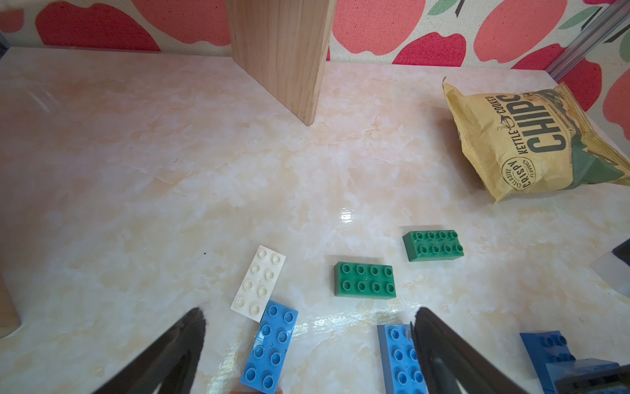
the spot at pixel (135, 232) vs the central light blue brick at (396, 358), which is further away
the spot at pixel (135, 232)

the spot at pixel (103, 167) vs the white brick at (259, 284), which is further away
the spot at pixel (103, 167)

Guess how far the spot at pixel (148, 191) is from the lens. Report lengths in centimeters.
~27.4 centimeters

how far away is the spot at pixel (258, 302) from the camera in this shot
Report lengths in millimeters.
~215 millimeters

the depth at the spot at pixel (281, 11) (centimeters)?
~27.3 centimeters

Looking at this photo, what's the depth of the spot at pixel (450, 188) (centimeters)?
~34.2 centimeters

